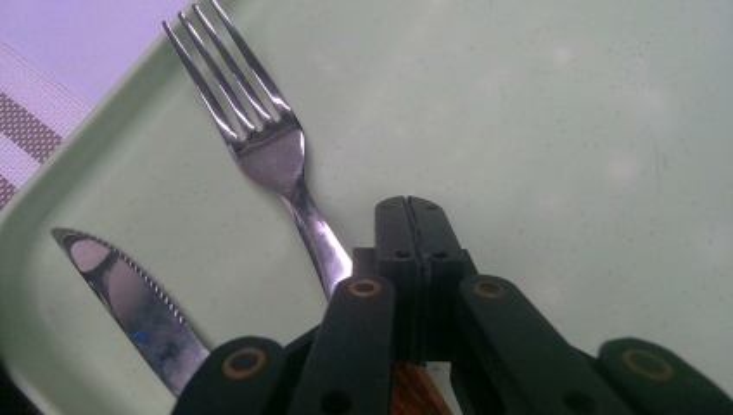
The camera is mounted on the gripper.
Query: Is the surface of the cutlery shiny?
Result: Yes, it's shiny.
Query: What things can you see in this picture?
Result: I can see a fork, a serrated knife, a pale green tray, a patterned woven surface and a black gripper.
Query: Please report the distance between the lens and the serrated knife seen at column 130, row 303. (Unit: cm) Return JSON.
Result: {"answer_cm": 11.3}
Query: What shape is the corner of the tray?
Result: The tray's corner is rounded.
